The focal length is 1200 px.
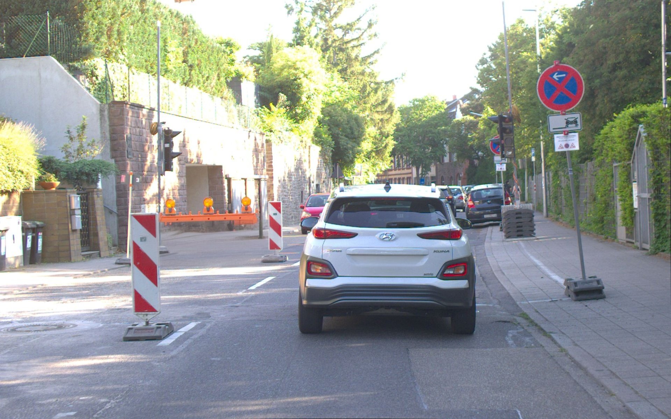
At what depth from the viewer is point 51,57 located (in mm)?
30990

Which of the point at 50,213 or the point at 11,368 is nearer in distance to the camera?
the point at 11,368

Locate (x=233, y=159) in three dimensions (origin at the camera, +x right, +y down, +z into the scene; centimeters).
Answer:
(-346, -157, 4148)

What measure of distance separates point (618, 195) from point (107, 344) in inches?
738

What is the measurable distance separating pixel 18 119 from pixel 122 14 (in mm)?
5078

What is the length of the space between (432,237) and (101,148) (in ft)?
66.9

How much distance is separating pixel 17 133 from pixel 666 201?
13647mm

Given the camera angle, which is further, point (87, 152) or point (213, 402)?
point (87, 152)

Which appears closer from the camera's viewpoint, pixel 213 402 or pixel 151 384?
pixel 213 402

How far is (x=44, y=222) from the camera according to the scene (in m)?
25.7

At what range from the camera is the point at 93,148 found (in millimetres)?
29997

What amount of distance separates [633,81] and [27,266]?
15.6m

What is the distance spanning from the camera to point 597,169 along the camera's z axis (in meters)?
34.0

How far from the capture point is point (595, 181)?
3440cm

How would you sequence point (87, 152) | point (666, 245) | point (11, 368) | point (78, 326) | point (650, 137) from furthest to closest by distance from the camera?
1. point (87, 152)
2. point (650, 137)
3. point (666, 245)
4. point (78, 326)
5. point (11, 368)

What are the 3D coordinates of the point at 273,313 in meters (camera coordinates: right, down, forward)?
(-0.73, 1.31, 14.52)

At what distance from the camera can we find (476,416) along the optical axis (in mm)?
8009

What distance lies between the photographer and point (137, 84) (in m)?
34.0

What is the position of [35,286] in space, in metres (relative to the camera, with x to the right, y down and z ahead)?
(-4.90, 1.32, 19.67)

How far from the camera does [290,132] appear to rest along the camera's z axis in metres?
52.2

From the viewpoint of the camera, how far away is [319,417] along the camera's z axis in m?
8.05

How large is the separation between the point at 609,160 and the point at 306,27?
4896cm

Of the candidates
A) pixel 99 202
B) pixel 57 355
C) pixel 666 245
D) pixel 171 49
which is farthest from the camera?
pixel 171 49
